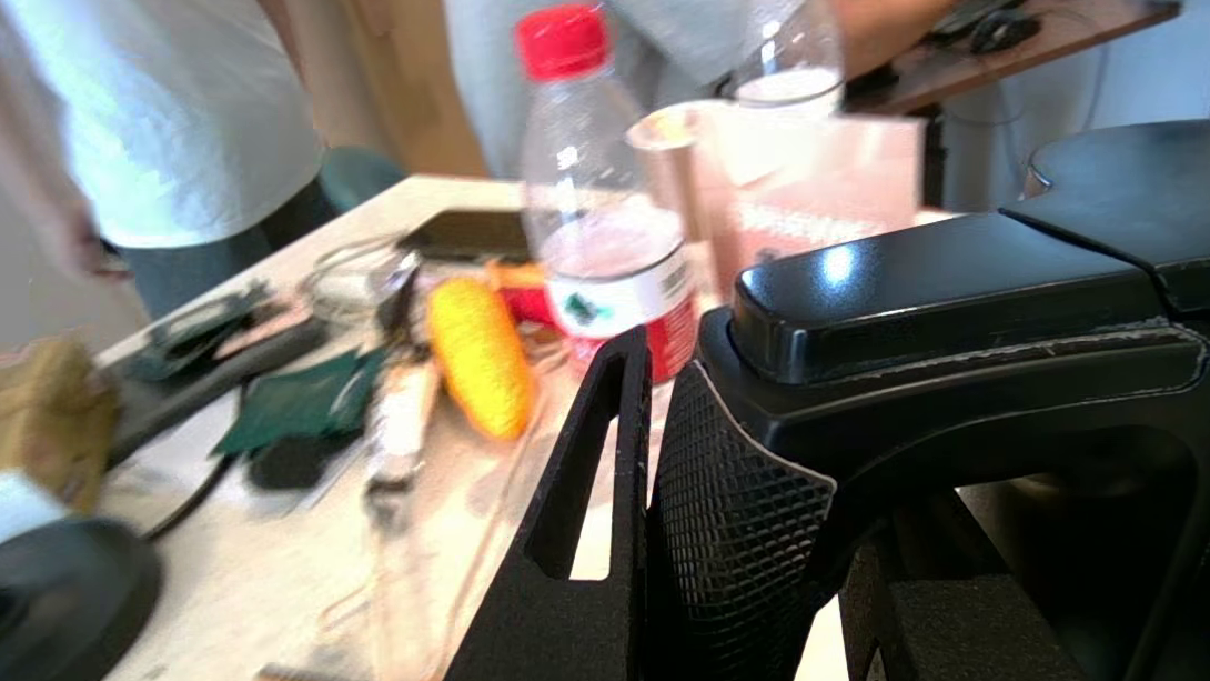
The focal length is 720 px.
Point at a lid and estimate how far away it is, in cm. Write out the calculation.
Pixel: (562, 34)
Edges: (521, 54), (607, 29)
Apparent size = sqrt((607 - 521)**2 + (54 - 29)**2) = 90 px
True size ~ 3.3 cm
Depth = focal length * true size / apparent size = 720 * 3.3 / 90 = 26.4 cm
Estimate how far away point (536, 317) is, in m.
0.465
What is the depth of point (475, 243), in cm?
61.1
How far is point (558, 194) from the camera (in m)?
0.274
